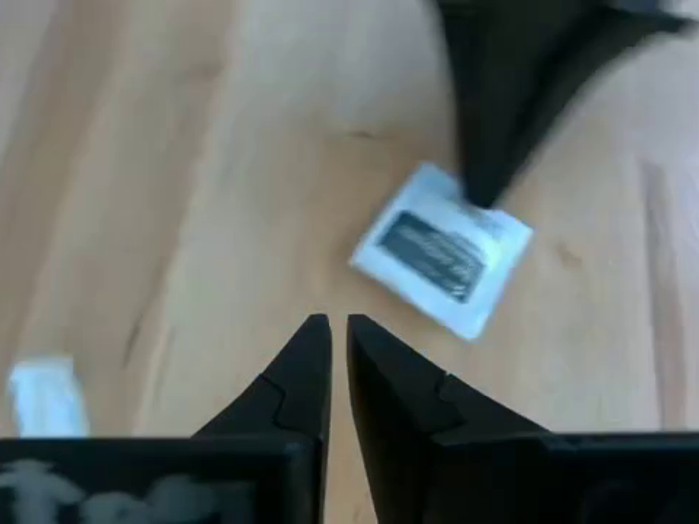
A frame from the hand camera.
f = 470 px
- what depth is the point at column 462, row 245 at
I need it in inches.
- about 7.2 in
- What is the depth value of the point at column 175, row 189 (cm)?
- about 17.1 cm
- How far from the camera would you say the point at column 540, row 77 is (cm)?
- about 15.9 cm
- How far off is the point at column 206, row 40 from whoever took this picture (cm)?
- about 19.1 cm
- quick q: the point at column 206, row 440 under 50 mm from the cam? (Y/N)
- Y
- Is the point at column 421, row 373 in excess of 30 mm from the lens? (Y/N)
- Y
